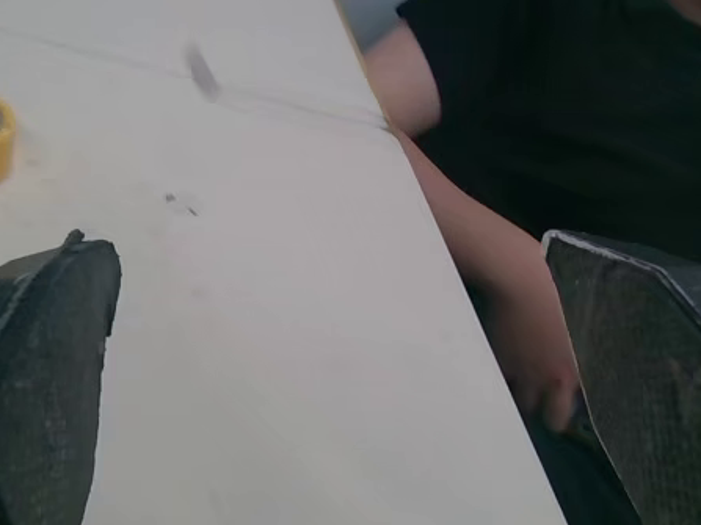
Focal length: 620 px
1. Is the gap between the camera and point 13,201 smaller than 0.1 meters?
No.
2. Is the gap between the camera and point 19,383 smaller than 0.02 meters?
No.
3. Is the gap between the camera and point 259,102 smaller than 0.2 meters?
No.
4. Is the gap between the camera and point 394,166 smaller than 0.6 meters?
Yes.
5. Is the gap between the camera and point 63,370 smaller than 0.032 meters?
No.
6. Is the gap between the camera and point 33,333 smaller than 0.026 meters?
No.
